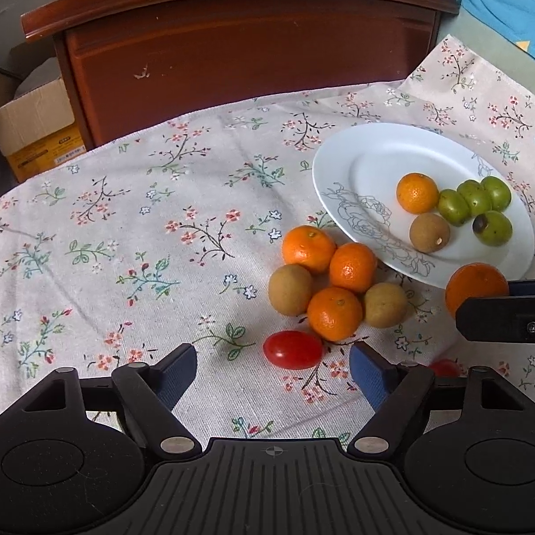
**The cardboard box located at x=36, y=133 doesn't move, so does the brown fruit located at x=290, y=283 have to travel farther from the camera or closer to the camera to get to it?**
Farther

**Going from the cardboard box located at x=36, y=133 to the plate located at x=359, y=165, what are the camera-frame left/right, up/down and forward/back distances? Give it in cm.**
38.9 cm right, 9.0 cm down, 5.4 cm back

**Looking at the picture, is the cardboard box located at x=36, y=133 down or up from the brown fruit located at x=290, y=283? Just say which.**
Up

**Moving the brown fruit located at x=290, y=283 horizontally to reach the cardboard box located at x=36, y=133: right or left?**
Left

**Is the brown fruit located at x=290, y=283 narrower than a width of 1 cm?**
No

